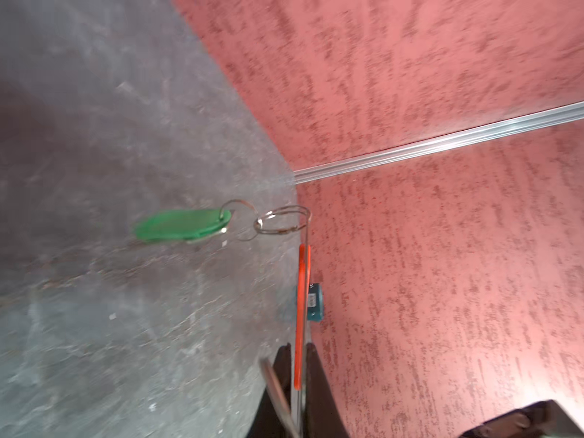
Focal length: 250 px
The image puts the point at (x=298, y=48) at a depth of 16.6 in.
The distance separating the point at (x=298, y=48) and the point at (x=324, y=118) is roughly 8.0 in.
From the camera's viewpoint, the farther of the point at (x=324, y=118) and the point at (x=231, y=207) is the point at (x=324, y=118).
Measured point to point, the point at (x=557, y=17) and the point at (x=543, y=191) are 18.1 in apart.
